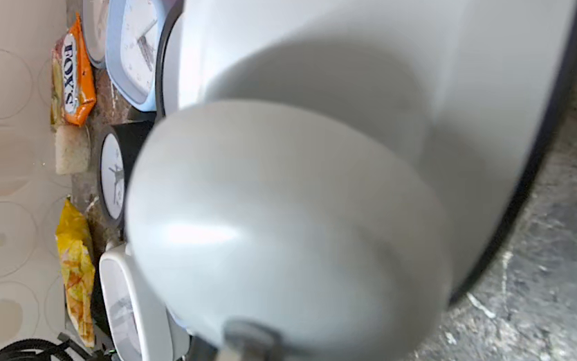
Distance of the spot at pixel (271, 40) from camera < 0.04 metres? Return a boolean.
False
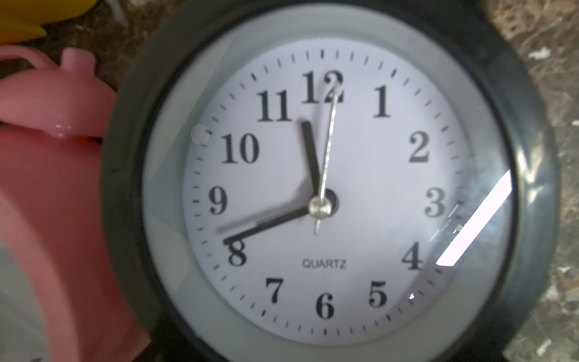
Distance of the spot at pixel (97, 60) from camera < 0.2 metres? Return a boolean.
True
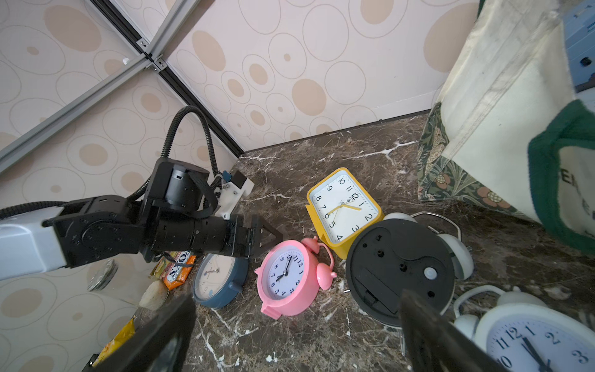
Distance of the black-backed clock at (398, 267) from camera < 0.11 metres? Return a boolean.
False
